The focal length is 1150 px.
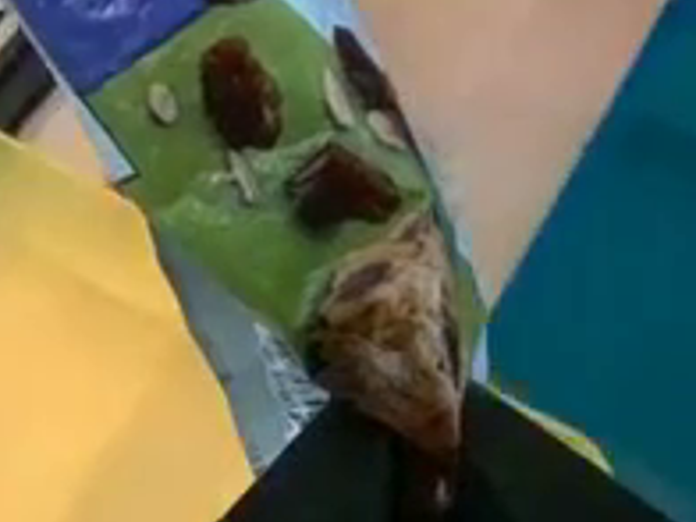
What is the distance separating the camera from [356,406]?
0.096 meters

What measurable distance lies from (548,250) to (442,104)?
0.250ft

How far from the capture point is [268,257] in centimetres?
9.4

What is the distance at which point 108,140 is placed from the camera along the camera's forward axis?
94 mm

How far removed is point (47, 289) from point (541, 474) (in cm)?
35.5

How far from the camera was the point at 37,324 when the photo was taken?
411 millimetres

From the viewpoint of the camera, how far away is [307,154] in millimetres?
93

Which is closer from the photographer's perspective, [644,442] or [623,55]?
[644,442]

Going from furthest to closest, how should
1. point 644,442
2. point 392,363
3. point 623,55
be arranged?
point 623,55
point 644,442
point 392,363

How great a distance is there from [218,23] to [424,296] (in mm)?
27

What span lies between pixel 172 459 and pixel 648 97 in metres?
0.246

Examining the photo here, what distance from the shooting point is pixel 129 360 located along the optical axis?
41.1cm

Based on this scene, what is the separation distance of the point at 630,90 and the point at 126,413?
0.227 m

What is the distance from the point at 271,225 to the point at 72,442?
12.68 inches

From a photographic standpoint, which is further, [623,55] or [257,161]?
[623,55]

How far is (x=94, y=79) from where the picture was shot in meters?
0.093

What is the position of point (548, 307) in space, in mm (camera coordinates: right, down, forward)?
(75, 17, 447)

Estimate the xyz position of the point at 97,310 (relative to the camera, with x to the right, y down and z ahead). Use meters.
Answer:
(-0.092, 0.018, 0.416)

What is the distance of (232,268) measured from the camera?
9.5cm

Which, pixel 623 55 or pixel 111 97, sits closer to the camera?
pixel 111 97

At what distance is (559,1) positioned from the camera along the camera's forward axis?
51.4 centimetres

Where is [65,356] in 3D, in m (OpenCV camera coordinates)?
(-0.102, 0.034, 0.408)

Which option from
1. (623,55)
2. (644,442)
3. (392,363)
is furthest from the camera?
(623,55)
